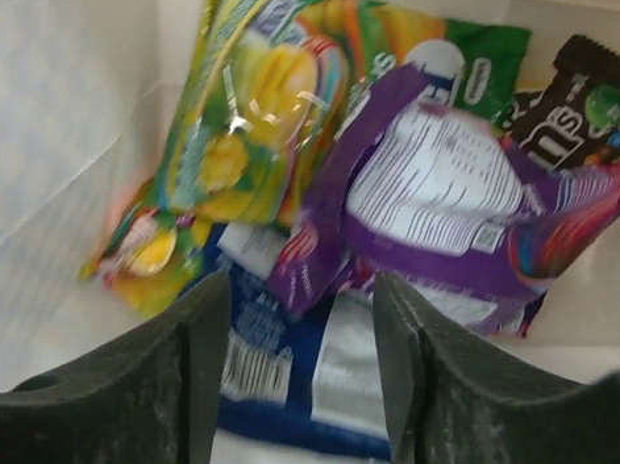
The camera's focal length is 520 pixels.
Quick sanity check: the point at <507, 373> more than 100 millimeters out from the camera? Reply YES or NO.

NO.

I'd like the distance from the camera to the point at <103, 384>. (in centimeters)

7.4

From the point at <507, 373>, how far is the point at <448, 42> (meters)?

0.218

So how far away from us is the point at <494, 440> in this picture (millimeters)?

54

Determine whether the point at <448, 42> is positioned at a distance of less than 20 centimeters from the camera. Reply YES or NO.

NO.

